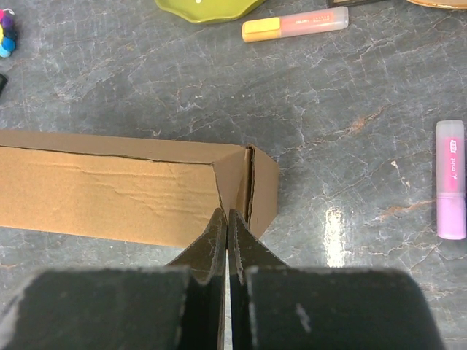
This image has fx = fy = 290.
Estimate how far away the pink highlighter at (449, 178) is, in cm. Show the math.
True span ≈ 11.8 cm
Edge pixels: (449, 120), (451, 239)
Span in the image = √((451 - 449)² + (239 - 120)²) = 119 px
Depth = focal length · true span / span in the image = 290 · 11.8 / 119 = 28.8 cm
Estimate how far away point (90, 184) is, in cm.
18.0
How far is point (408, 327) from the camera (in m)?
0.030
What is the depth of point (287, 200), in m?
0.330
